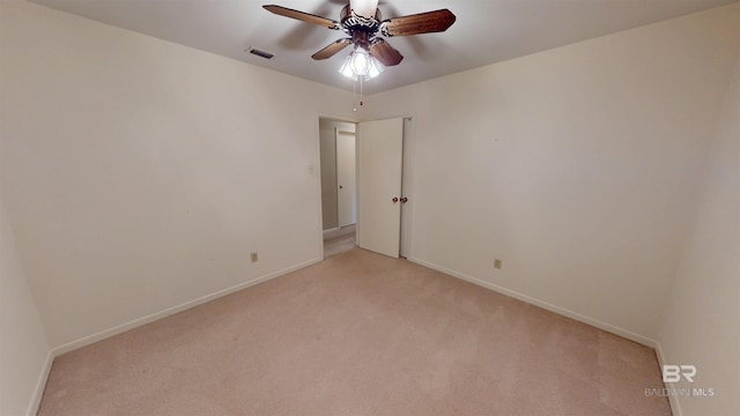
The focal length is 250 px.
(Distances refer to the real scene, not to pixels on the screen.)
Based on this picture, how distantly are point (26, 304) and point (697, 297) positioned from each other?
408 centimetres

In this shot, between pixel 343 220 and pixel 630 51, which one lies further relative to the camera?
pixel 343 220

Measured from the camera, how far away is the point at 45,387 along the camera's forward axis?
1.54 m

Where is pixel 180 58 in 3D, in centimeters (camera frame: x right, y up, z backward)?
(-159, 126, -208)

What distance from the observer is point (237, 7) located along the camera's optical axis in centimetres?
158

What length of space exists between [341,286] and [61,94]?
265 centimetres

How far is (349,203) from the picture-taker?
17.1 ft

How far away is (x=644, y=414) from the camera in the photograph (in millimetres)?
1412

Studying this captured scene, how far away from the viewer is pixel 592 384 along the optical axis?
5.22ft

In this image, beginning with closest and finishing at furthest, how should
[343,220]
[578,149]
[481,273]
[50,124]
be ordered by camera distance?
[50,124]
[578,149]
[481,273]
[343,220]

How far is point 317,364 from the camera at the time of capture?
1733 millimetres

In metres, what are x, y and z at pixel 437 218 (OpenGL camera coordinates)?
(0.85, -0.14, -3.12)

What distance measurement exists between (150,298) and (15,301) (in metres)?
0.76

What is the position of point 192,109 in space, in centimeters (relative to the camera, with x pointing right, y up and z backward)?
(-157, 87, -219)

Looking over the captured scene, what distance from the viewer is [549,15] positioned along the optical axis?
1.62 metres

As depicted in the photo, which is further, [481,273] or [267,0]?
[481,273]

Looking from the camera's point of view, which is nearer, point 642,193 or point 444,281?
point 642,193

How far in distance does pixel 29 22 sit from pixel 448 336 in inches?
139

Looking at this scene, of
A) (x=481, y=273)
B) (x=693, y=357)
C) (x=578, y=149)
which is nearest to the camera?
(x=693, y=357)

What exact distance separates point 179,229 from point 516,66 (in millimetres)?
3444

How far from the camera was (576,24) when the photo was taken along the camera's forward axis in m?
1.72

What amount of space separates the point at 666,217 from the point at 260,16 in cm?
319

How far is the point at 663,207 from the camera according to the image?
1.79 m
